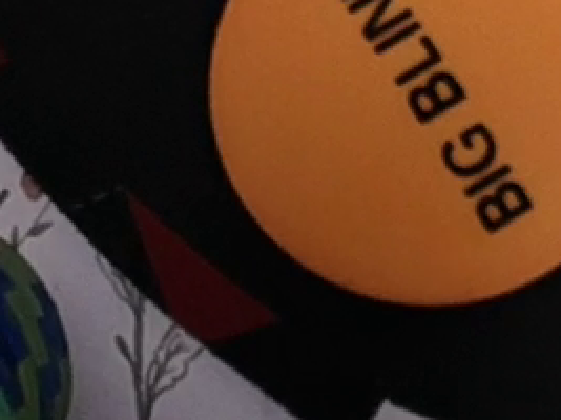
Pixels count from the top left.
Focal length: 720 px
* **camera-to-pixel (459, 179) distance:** 7.6 cm.
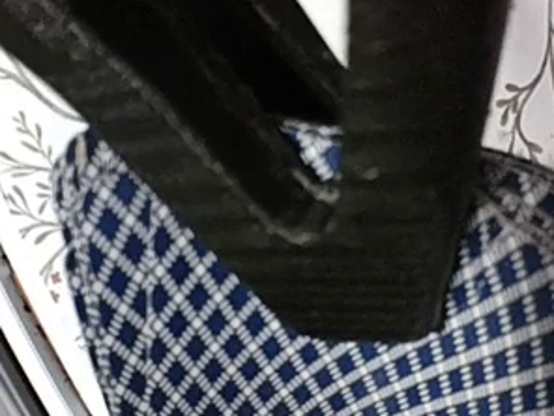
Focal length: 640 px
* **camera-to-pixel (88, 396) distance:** 22.3 cm.
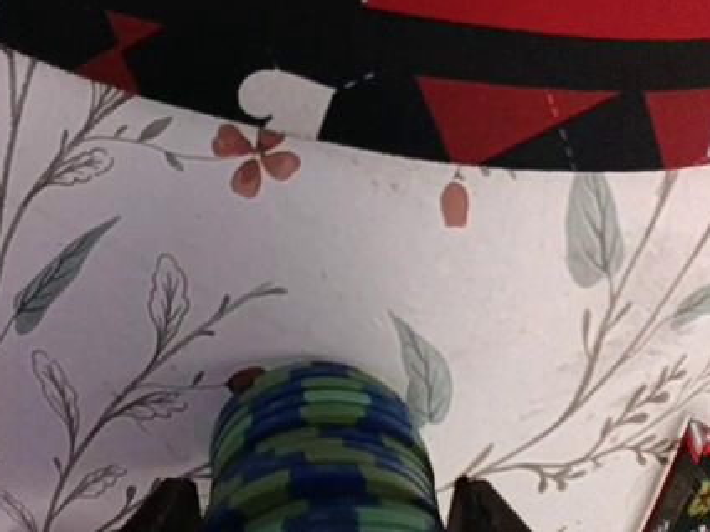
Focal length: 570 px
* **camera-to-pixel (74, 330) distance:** 9.4 cm.
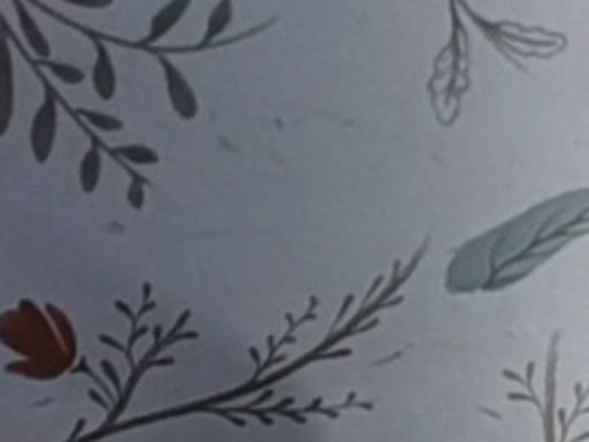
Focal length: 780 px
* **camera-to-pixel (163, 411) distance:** 10.5 cm.
